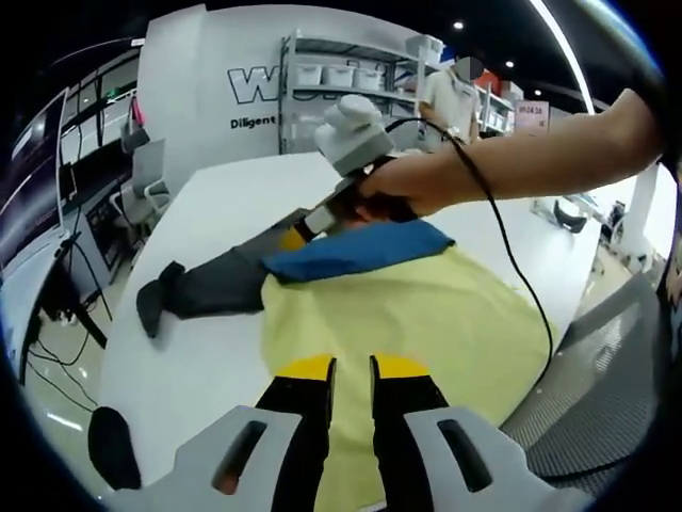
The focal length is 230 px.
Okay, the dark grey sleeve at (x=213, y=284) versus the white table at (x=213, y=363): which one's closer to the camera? The white table.
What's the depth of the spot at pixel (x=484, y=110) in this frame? 2.59 meters.
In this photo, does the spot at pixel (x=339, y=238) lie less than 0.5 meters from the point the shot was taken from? Yes.
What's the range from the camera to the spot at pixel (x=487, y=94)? 2.39 meters.
